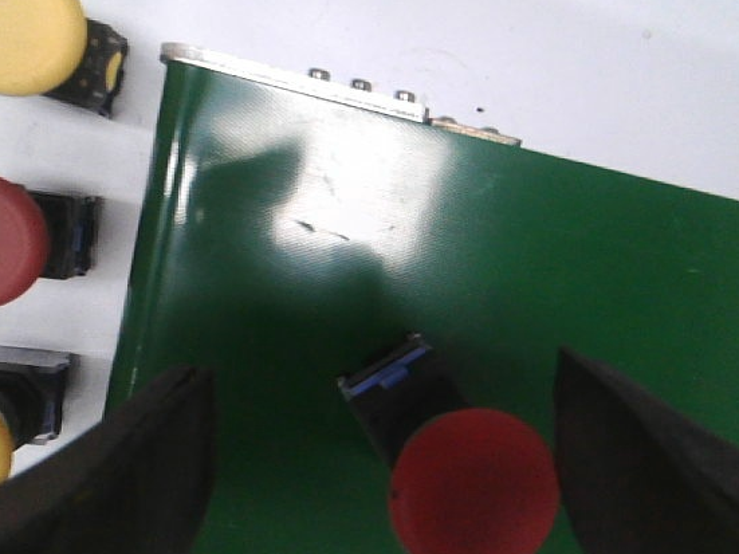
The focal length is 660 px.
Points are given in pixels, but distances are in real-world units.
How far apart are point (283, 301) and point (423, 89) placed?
0.120 m

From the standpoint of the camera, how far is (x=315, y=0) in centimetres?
25.9

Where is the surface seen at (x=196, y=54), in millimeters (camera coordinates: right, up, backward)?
(-50, 64, -190)

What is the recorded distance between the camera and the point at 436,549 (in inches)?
5.13

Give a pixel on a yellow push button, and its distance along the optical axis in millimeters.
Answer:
(15, 24), 177 millimeters

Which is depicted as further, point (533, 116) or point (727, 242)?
point (533, 116)

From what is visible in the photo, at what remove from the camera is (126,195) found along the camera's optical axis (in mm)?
255

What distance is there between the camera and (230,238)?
0.652 ft

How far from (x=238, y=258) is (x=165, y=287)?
0.023m

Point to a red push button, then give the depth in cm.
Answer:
[471, 492], 13.1 cm

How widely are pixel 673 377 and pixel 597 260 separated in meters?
0.052

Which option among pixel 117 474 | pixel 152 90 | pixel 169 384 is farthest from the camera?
pixel 152 90

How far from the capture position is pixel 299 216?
0.662ft

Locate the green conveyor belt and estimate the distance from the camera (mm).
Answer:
(597, 271), 222 mm

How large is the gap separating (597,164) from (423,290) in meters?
0.127

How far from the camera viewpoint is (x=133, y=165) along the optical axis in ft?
0.834

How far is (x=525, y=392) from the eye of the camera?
0.731 feet

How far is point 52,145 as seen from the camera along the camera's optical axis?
248 millimetres

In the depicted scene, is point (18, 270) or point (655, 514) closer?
point (655, 514)

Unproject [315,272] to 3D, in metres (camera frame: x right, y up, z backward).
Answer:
(-0.017, 0.001, -0.205)

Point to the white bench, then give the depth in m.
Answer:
(597,55), 0.284 m
